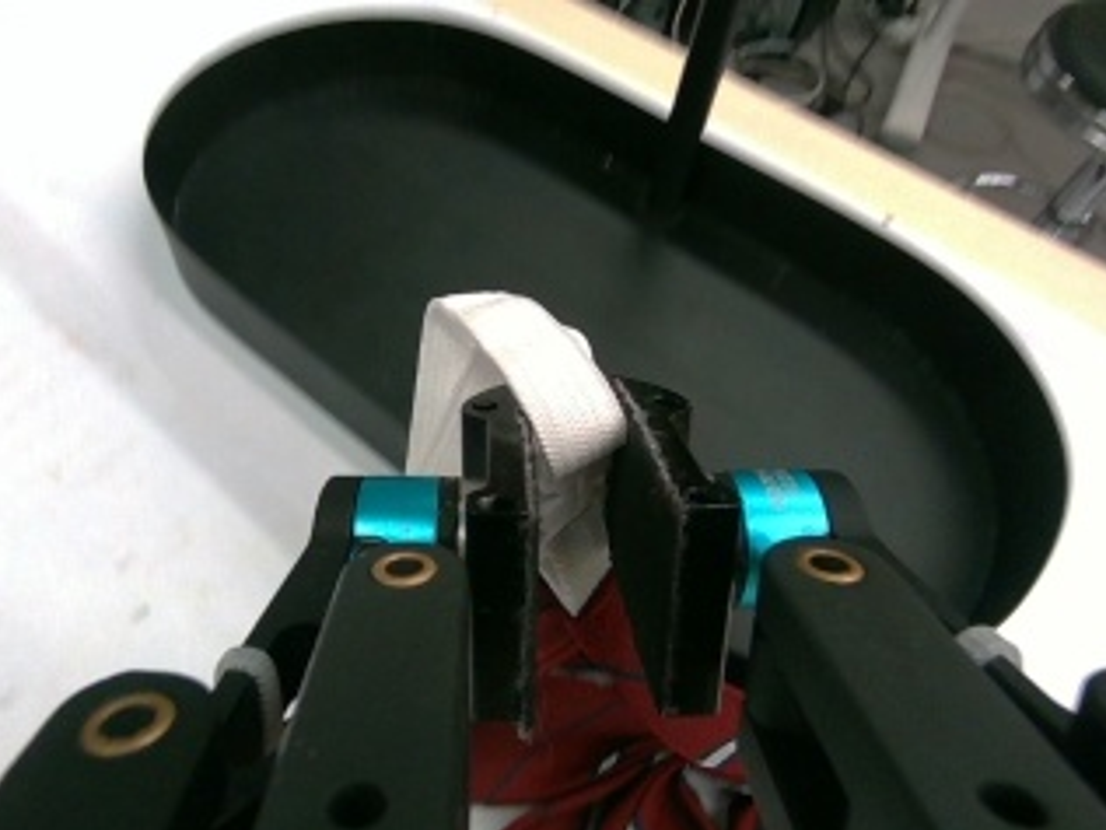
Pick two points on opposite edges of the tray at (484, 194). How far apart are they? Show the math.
Physical size ~ 29.3 cm
Edges: (163, 113), (1056, 540)
Size in pixels = sqrt((1056 - 163)**2 + (540 - 113)**2) = 990 px
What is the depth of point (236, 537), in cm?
19.7
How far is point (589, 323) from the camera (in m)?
0.248
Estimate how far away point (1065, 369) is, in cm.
25.3
